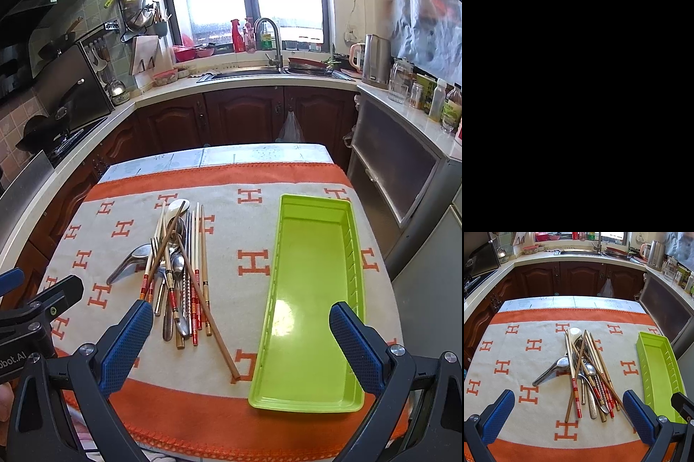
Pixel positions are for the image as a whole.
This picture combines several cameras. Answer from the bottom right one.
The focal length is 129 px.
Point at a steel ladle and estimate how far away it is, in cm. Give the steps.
Pixel: (552, 371)
Opposite edges: (536, 378), (568, 361)
Apparent span = √((568 - 536)² + (378 - 361)²) = 36 px
True span ≈ 8.9 cm
Depth = focal length × true span / apparent span = 129 × 8.9 / 36 = 31.9 cm
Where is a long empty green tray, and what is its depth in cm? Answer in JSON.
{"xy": [659, 372], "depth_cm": 30.5}
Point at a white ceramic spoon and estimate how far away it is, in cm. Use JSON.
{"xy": [574, 333], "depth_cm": 37.0}
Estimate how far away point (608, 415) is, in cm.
25.1
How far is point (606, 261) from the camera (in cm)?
76.0
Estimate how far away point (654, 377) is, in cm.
29.7
